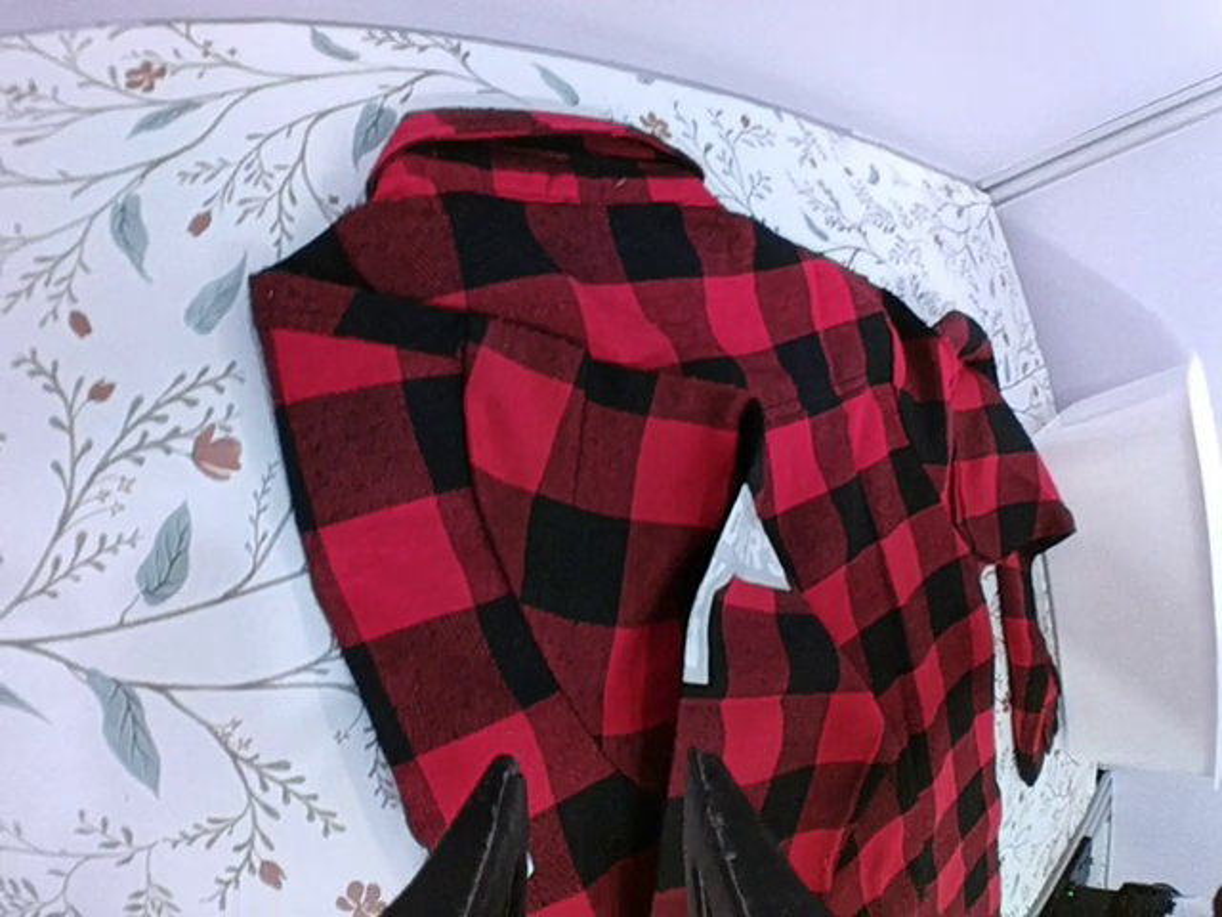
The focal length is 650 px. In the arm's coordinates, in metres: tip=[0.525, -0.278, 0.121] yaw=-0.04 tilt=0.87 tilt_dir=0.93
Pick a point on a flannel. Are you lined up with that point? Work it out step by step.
Flannel: pixel (537, 358)
Spot straight below the gripper: (412, 694)
Error right in the picture ≈ 0.037 m
Error up in the picture ≈ 0.110 m
Picture right, in the arm's axes = (cos(yaw), sin(yaw)) = (cos(-0.04), sin(-0.04)) = (0.999, -0.040)
Picture up, in the arm's axes = (-sin(yaw), cos(yaw)) = (0.040, 0.999)
Move = error right × picture right + error up × picture up = 0.037 × (0.999, -0.040) + 0.110 × (0.040, 0.999) = (0.041, 0.108) m
Target = tip + move = (0.525, -0.278) + (0.041, 0.108) = (0.566, -0.170) m
Distance to move = √(0.041² + 0.108²) = 0.116 m
Lined up (within 0.02 m)? 0.116 ≥ 0.02, so no
